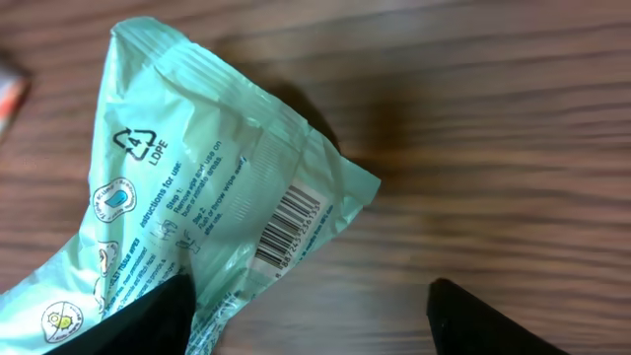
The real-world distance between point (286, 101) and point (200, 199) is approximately 4 cm.
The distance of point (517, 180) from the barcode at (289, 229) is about 8 cm.
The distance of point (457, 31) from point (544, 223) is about 7 cm.
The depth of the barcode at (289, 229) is 9 cm.
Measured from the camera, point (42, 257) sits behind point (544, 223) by 3 cm.
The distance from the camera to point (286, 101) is 11 cm.
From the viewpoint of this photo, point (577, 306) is 12 cm away.
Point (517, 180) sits 11 cm from the camera.
